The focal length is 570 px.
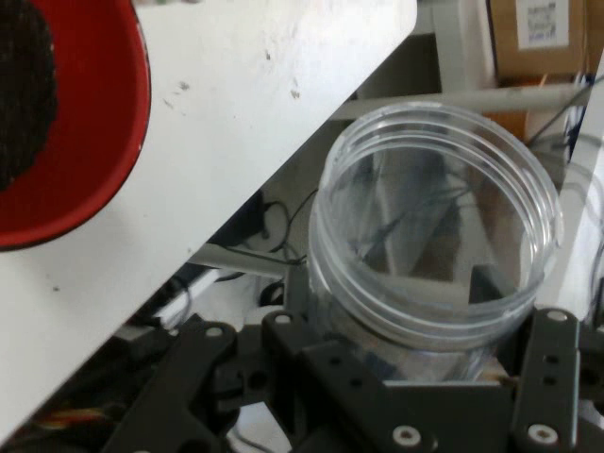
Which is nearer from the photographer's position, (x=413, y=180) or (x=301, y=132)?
(x=413, y=180)

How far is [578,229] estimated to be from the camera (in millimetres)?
671

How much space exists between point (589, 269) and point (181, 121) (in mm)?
606

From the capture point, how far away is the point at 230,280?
4.049ft

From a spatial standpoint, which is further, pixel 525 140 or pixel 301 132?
pixel 525 140

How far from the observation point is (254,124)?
0.457 m

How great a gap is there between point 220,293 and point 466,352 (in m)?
1.085

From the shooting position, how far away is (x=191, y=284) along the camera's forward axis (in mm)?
1079

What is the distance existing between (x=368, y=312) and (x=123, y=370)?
0.598 metres

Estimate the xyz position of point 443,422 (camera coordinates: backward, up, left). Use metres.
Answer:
(-0.107, -0.037, -0.026)

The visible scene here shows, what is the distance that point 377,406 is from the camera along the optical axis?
0.335 feet

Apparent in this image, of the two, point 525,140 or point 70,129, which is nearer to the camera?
point 70,129

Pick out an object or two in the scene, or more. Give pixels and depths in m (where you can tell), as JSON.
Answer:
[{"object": "jar", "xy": [434, 245]}, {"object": "red bowl", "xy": [95, 142], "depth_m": 0.289}]

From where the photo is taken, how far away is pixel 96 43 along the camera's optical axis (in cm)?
29.0

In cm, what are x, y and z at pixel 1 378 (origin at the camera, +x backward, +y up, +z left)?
(-30.3, -8.1, 15.9)

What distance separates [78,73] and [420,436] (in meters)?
0.267

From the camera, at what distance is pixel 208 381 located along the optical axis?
0.127m

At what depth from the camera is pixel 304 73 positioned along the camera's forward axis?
509mm
